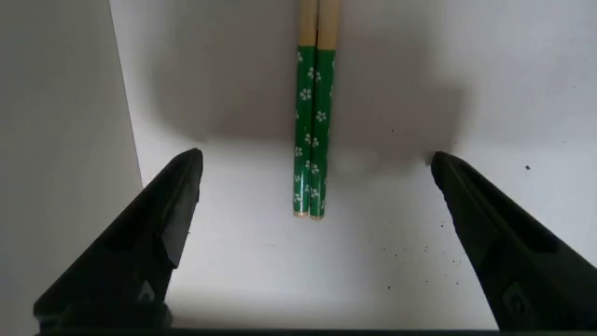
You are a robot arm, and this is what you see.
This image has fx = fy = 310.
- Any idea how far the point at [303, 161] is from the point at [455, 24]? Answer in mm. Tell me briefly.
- Around 81 mm, point to point.
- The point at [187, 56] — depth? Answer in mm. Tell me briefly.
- About 128 mm from the camera.
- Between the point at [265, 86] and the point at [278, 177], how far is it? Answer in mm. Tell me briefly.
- Just about 43 mm.
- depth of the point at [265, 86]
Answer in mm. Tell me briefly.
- 131 mm, roughly.
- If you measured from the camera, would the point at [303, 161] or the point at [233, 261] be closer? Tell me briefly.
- It's the point at [303, 161].
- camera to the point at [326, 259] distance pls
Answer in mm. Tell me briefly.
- Its depth is about 164 mm.
